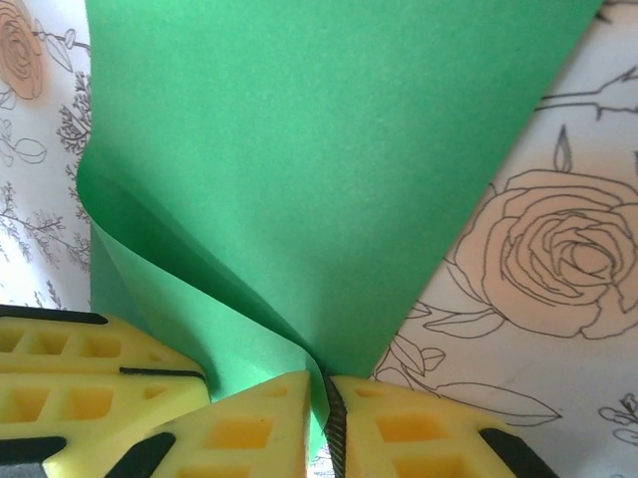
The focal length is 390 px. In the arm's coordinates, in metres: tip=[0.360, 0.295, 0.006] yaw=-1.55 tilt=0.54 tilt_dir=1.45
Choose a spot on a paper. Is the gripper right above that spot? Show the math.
Paper: pixel (330, 149)
Spot straight below the gripper: (326, 386)
Error right in the picture: about 0.003 m
Error up in the picture: about 0.056 m
Picture right, in the arm's axes = (cos(yaw), sin(yaw)) = (cos(-1.55), sin(-1.55)) = (0.021, -1.000)
Picture up, in the arm's axes = (-sin(yaw), cos(yaw)) = (1.000, 0.021)
Move = error right * picture right + error up * picture up = 0.003 * (0.021, -1.000) + 0.056 * (1.000, 0.021) = (0.056, -0.002) m
New position = tip + move = (0.360, 0.295) + (0.056, -0.002) = (0.416, 0.293) m
Distance to move = sqrt(0.056^2 + (-0.002)^2) = 0.056 m
Lined up (within 0.02 m)? 0.056 >= 0.02, so no
